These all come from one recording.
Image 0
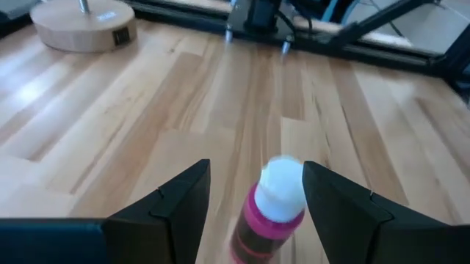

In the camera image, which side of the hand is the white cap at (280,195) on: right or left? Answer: right
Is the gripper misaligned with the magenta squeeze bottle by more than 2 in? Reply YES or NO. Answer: NO
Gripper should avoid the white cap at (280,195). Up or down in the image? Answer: up
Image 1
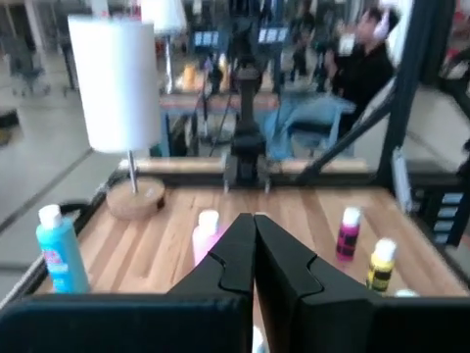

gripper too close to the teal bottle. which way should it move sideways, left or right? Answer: right
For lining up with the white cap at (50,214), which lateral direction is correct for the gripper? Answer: left
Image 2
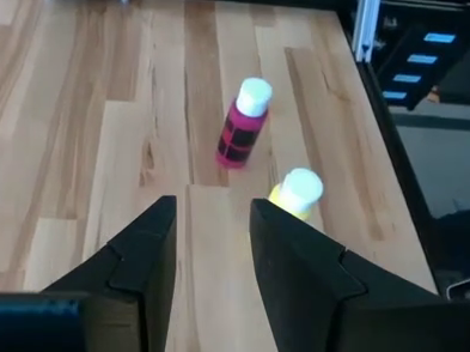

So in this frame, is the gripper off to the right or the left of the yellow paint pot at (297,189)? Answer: left
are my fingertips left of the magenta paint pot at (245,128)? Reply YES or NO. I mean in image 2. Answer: YES
